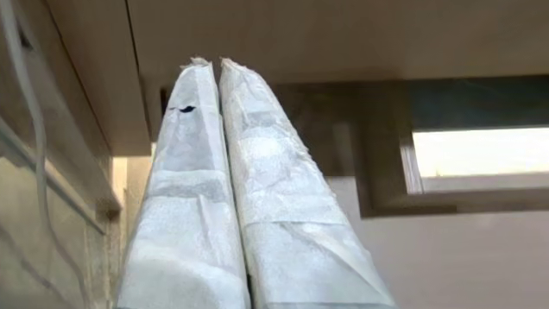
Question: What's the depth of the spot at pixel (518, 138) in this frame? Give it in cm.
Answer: about 82.9 cm

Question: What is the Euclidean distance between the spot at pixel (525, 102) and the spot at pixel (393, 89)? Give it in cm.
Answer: about 28.1 cm

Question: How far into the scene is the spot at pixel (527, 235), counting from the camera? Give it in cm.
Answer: about 77.6 cm

